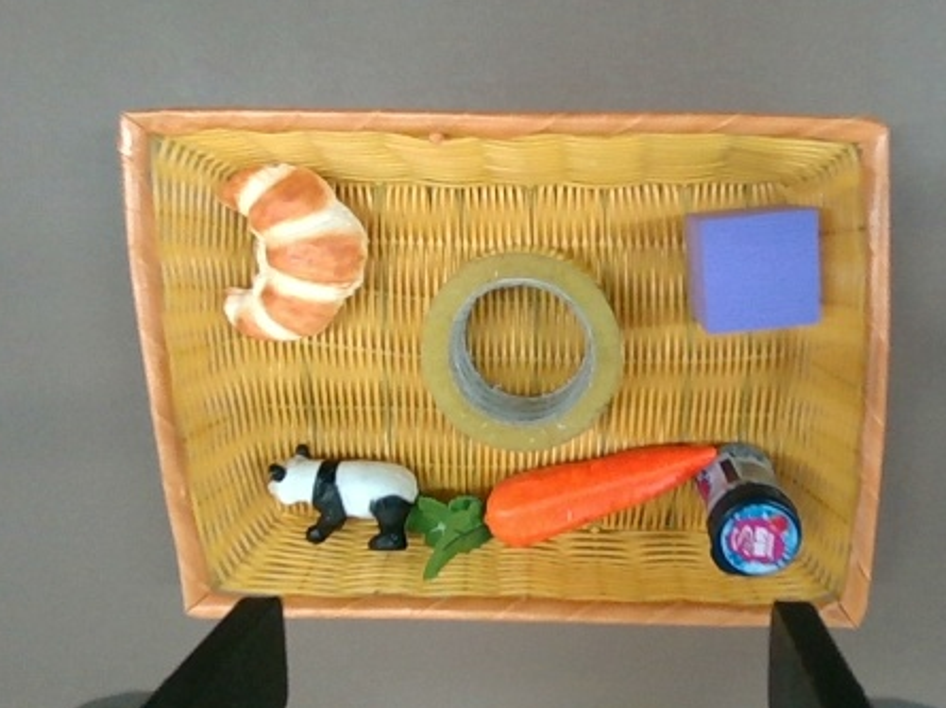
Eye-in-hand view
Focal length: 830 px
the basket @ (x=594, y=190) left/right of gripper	Right
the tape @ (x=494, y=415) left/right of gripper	Left
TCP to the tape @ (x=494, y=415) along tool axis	30 cm
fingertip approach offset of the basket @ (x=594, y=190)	33 cm
